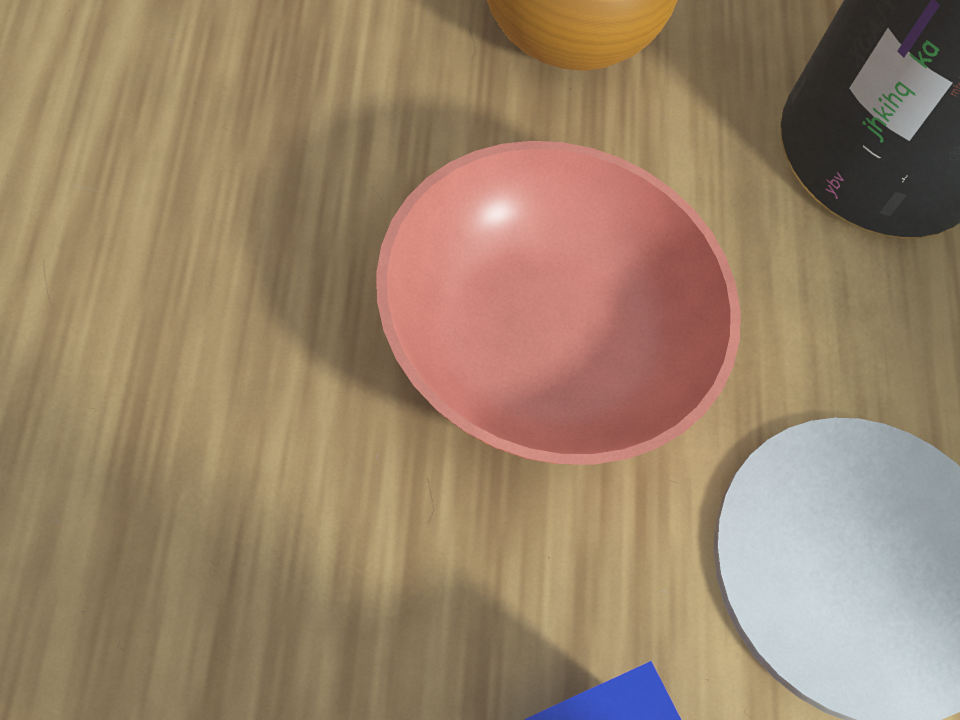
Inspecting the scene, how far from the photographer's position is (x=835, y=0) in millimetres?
479

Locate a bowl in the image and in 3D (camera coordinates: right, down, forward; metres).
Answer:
[558,302], at (0.024, -0.018, 0.396)

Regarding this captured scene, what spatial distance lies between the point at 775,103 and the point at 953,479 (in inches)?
5.77

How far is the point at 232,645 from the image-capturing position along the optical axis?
0.337m

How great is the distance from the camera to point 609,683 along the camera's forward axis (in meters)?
0.312

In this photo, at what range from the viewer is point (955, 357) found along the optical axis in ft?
1.360

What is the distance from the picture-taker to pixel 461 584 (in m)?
0.354

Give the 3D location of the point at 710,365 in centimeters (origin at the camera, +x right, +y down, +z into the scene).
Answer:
(6.7, 0.2, 37.3)

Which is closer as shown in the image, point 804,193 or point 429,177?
point 429,177

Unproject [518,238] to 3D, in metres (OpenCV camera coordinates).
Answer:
(0.012, -0.038, 0.402)

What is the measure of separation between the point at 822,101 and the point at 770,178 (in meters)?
0.036

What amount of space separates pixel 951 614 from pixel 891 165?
13.7cm

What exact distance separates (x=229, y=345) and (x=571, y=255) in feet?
0.360

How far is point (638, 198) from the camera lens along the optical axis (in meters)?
0.397

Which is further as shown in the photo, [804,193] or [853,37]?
[804,193]

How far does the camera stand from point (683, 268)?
393 mm

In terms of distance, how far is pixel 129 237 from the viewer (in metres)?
0.388

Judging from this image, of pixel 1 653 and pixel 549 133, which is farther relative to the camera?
pixel 549 133
